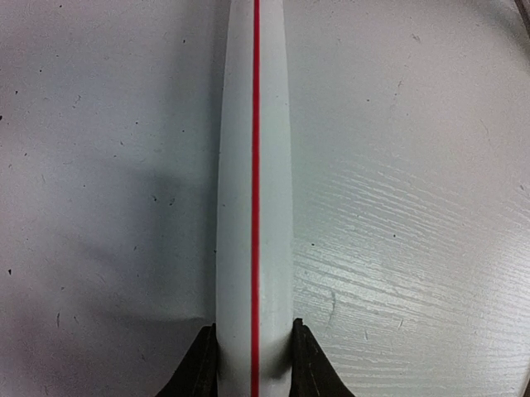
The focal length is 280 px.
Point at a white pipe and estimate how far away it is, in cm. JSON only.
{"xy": [243, 212], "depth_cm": 9.3}
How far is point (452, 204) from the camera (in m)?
0.110
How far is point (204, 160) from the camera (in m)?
0.112
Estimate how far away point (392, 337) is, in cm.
9.7
